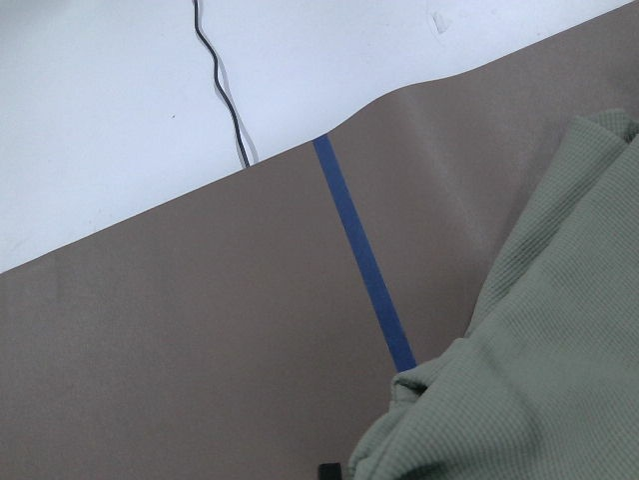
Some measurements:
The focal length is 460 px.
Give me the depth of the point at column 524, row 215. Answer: It's about 23.0 centimetres away.
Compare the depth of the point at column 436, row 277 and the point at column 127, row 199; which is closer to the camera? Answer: The point at column 436, row 277 is nearer the lens.
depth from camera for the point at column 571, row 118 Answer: 24.9 centimetres or so.
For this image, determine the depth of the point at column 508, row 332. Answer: It's about 20.7 centimetres away.
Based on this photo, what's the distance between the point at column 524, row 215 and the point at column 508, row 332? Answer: The distance is about 6.1 centimetres.
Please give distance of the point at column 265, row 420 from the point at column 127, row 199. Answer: Roughly 28.8 centimetres in a straight line.
